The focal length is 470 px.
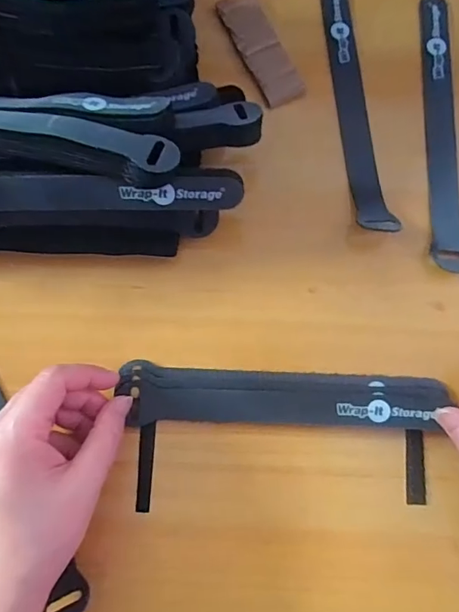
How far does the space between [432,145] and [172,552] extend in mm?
310

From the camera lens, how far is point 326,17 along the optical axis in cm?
34.1

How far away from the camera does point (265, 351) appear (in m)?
0.30

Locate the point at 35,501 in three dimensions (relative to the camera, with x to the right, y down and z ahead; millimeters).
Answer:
(-93, 93, 224)

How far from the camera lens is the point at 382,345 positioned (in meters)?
0.29

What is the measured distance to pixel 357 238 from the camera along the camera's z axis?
0.30 m

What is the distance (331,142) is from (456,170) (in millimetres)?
86

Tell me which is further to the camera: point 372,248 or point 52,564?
point 372,248

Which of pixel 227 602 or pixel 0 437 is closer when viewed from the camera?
pixel 0 437

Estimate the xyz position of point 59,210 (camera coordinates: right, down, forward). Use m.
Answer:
(-0.102, -0.058, 0.278)

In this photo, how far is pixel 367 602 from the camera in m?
0.28

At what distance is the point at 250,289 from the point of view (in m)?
0.30

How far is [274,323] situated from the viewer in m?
0.30

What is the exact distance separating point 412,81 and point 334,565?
0.32 m

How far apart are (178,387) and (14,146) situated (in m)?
0.17

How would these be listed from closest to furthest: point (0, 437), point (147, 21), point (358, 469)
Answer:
point (0, 437) < point (147, 21) < point (358, 469)

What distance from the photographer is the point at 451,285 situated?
299 mm

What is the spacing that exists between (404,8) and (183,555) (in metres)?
0.41

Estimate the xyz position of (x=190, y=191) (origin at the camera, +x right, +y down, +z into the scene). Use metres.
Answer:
(-0.022, -0.065, 0.262)

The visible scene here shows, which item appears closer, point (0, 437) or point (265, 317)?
point (0, 437)

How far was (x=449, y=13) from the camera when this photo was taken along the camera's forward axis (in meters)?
0.34

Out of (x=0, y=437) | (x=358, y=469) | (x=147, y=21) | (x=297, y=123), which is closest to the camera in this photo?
(x=0, y=437)

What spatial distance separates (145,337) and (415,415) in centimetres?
16.9
